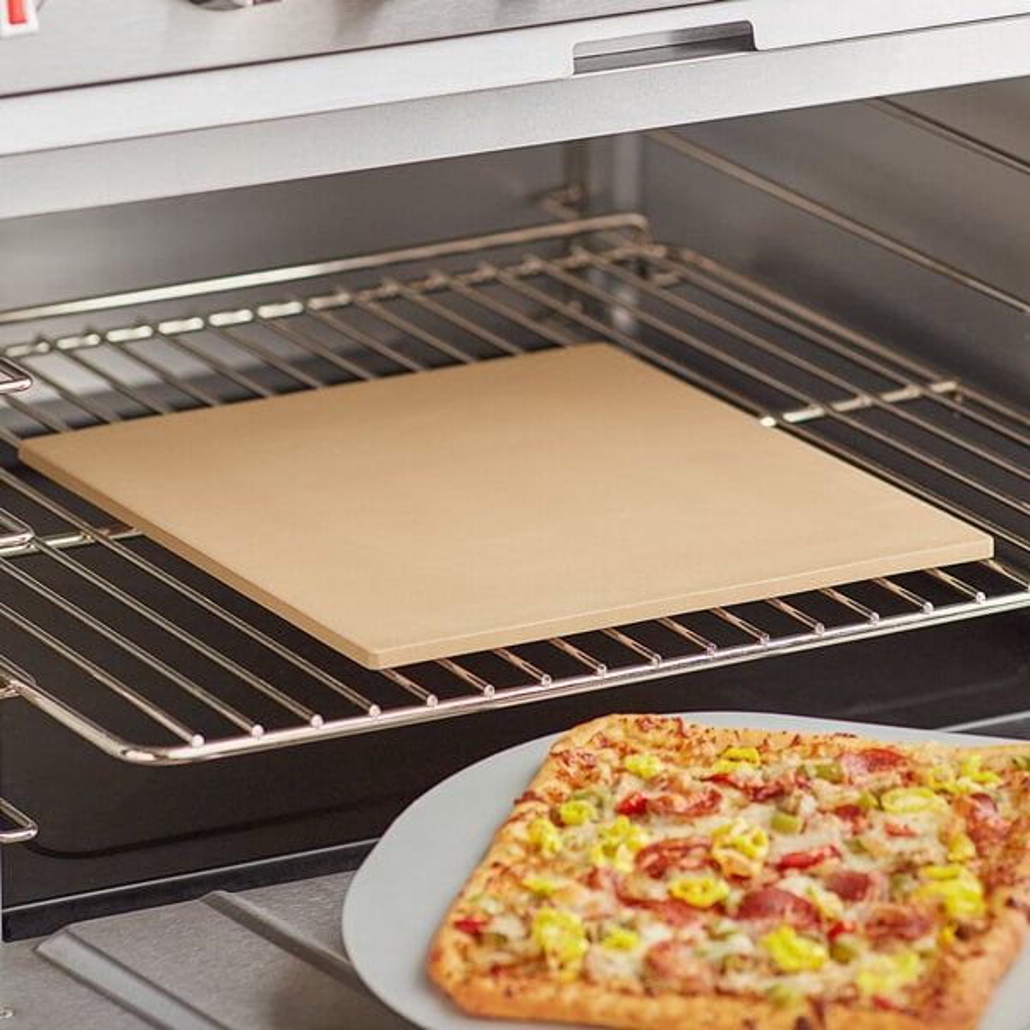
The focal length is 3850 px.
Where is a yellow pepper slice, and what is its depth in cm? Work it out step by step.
Location: (953, 890)
Edge pixels: (920, 872), (984, 908)
Apparent size = sqrt((984 - 920)**2 + (908 - 872)**2) = 73 px
Actual size ~ 3.1 cm
Depth = focal length * actual size / apparent size = 3850 * 3.1 / 73 = 163.5 cm
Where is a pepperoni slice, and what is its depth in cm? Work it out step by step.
Location: (778, 907)
Edge pixels: (740, 902), (817, 914)
Apparent size = sqrt((817 - 740)**2 + (914 - 902)**2) = 78 px
Actual size ~ 3.3 cm
Depth = focal length * actual size / apparent size = 3850 * 3.3 / 78 = 162.9 cm
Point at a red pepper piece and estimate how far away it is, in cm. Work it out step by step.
Location: (809, 857)
Edge pixels: (780, 864), (840, 850)
Apparent size = sqrt((840 - 780)**2 + (864 - 850)**2) = 62 px
Actual size ~ 2.6 cm
Depth = focal length * actual size / apparent size = 3850 * 2.6 / 62 = 161.5 cm
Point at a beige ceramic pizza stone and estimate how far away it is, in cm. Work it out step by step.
Location: (495, 503)
Edge pixels: (21, 455), (989, 538)
Apparent size = sqrt((989 - 21)**2 + (538 - 455)**2) = 972 px
Actual size ~ 51.2 cm
Depth = focal length * actual size / apparent size = 3850 * 51.2 / 972 = 202.8 cm
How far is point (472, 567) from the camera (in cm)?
193.2
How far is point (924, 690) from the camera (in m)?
2.001
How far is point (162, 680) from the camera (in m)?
1.944
